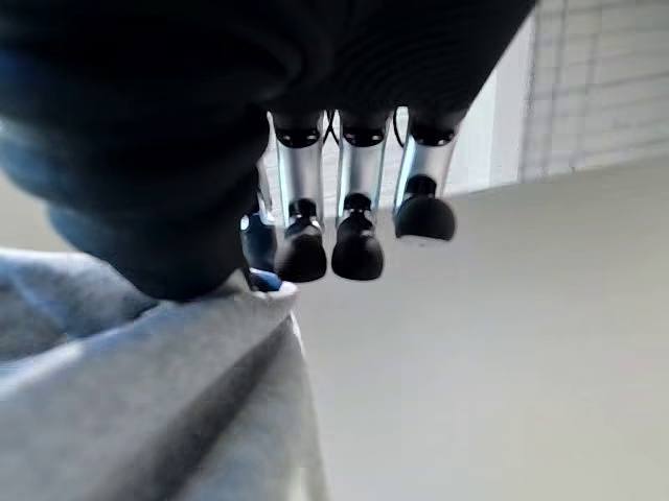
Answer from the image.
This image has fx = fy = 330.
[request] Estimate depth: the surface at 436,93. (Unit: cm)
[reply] roughly 8.3 centimetres
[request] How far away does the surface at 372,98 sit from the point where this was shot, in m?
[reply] roughly 0.085 metres
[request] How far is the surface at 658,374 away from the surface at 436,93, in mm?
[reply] roughly 638 millimetres
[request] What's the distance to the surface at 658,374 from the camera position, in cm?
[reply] roughly 47.3 centimetres
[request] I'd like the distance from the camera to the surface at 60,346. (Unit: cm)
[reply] roughly 10.0 centimetres
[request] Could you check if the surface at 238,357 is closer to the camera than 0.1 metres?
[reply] yes
